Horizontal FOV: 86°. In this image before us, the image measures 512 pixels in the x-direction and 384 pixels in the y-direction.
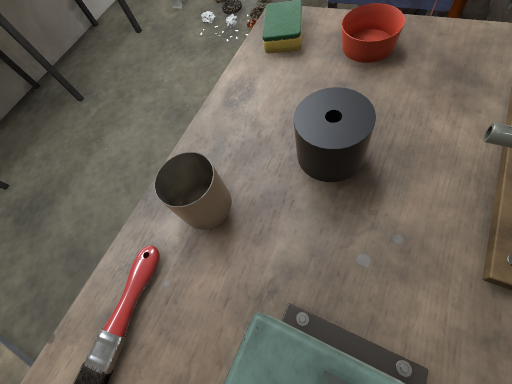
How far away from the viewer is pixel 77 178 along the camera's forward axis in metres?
1.639

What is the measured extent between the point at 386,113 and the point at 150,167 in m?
1.418

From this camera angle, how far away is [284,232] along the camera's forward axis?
0.342 meters

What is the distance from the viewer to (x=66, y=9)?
2193mm

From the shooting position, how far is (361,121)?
303 mm

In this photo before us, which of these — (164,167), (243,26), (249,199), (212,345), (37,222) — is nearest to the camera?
(212,345)

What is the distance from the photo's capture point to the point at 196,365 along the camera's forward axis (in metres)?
0.295

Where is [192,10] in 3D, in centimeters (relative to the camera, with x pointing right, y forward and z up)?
(-50.7, 220.8, 144.9)

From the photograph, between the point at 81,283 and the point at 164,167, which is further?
the point at 81,283

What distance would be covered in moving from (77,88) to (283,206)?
228.7 cm

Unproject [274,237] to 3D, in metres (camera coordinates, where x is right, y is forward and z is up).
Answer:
(0.023, 0.341, -0.056)

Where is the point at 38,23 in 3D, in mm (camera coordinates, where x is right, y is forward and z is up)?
(-1620, 2060, 1255)

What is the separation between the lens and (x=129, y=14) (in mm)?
2075

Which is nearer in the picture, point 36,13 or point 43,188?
point 43,188

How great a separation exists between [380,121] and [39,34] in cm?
270.9

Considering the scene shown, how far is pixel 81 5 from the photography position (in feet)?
7.273

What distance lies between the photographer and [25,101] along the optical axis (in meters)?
2.083

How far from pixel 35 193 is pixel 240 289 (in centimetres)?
185.8

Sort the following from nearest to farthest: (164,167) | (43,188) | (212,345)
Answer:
(212,345), (164,167), (43,188)

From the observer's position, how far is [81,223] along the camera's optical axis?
1.489 metres

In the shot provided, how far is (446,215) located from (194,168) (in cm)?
30.6

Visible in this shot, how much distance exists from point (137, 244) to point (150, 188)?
85mm

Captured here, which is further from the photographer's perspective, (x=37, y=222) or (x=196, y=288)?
(x=37, y=222)
